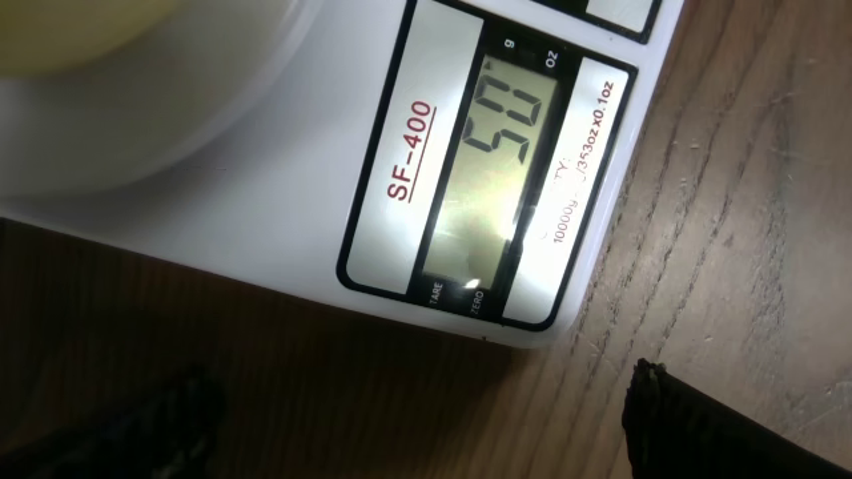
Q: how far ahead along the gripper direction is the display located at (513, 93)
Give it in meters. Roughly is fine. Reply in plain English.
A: Projected onto the approach axis, the distance from the fingertips to the display located at (513, 93) comes to 0.03m.
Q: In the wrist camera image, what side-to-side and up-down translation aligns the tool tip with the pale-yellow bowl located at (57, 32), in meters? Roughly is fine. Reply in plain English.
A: In the plane perpendicular to the gripper's axis, the tool must move to align with the pale-yellow bowl located at (57, 32) by 0.06m to the left and 0.07m up.
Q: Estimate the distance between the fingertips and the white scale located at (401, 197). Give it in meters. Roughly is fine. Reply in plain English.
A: The separation between the fingertips and the white scale located at (401, 197) measures 0.04m.
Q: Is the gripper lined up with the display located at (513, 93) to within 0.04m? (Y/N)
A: N
